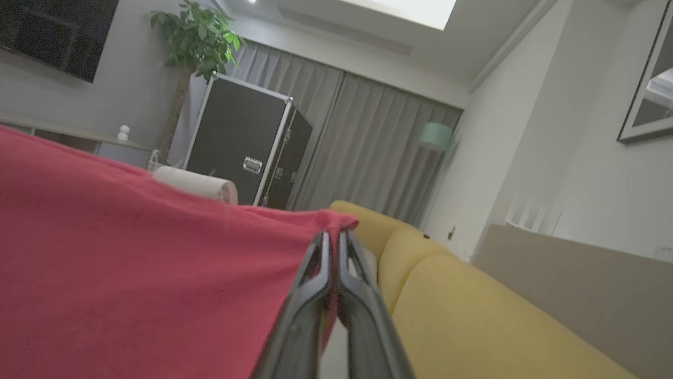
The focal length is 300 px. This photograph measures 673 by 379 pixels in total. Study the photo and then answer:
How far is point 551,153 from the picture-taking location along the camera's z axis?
5.025 feet

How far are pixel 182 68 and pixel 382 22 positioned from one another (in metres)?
2.080

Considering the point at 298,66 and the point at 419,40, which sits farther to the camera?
the point at 298,66

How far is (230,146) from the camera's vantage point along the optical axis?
2.526 m

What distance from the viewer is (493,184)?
5.535ft

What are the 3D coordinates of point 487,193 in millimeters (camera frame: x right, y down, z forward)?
(845, 22, 1709)

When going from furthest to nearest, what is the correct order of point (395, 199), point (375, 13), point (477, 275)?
point (395, 199), point (375, 13), point (477, 275)

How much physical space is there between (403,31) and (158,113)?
257.3cm

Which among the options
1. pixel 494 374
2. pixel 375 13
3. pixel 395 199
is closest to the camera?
pixel 494 374

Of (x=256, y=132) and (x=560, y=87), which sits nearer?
(x=560, y=87)

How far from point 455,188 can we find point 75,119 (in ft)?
10.038

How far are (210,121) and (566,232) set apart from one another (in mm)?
2518

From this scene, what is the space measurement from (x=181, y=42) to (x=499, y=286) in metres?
3.202

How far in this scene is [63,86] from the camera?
7.122 ft

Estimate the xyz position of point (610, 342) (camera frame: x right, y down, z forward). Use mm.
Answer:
(604, 334, 624)

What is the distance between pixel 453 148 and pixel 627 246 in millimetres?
2305

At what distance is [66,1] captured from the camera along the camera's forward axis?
6.432 feet

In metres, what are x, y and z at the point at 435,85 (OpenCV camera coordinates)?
(1.089, -1.136, 3.464)

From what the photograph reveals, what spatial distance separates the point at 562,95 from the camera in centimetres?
153.8

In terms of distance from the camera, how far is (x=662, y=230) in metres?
0.898

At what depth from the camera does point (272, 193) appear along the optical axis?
279.2cm

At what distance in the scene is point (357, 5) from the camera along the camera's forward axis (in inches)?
114.71

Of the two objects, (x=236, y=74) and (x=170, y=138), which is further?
(x=236, y=74)
